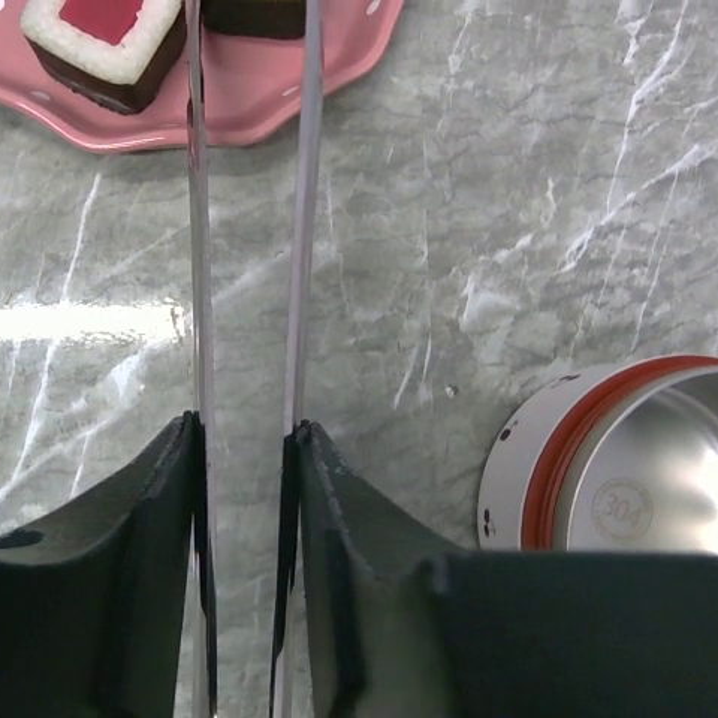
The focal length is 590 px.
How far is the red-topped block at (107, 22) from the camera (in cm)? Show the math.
Actual size ≈ 2.1 cm
Endpoints: (66, 22), (136, 22)
Size in the image = 136 - 66 = 70 px
Distance from the camera = focal length * actual size / size in the image = 590 * 2.1 / 70 = 17.7 cm
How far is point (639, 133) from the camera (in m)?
0.235
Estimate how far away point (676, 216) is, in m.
0.235
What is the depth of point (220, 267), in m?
0.215
